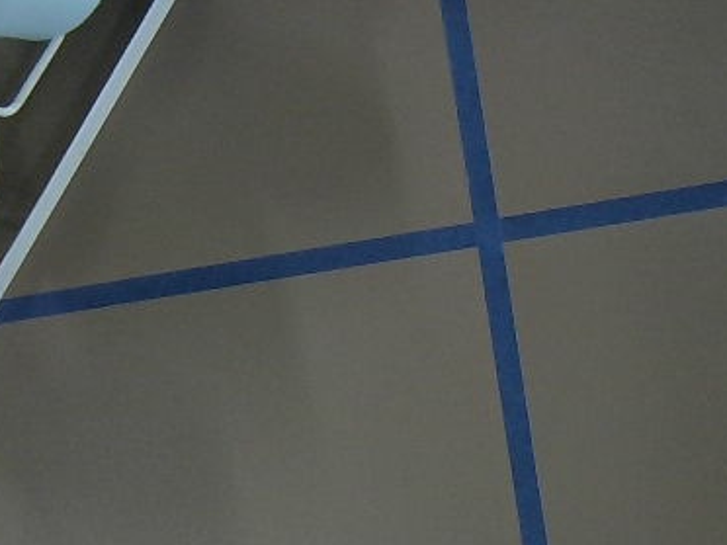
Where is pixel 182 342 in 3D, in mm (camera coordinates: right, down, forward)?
(-73, 29, 369)

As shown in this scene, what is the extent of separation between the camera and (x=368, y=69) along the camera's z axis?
0.363 metres

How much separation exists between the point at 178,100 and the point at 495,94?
12.5 centimetres

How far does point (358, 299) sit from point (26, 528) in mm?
168

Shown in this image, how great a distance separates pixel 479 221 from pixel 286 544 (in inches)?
6.00

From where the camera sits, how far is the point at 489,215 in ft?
1.179

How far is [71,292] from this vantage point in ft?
1.221

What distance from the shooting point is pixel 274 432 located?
0.366 meters

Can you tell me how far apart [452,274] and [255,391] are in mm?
93

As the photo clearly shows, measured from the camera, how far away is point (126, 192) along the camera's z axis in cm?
37.0

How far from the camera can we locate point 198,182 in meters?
0.368

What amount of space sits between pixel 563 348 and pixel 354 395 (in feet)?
0.280

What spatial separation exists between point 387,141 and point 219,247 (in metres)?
0.079

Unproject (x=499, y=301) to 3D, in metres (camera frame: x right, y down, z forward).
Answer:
(0.054, 0.012, 0.359)

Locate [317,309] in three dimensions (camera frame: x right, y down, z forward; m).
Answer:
(-0.018, 0.015, 0.365)

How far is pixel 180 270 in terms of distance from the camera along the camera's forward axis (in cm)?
36.9

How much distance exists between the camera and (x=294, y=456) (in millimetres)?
366

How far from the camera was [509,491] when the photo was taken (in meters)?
0.359
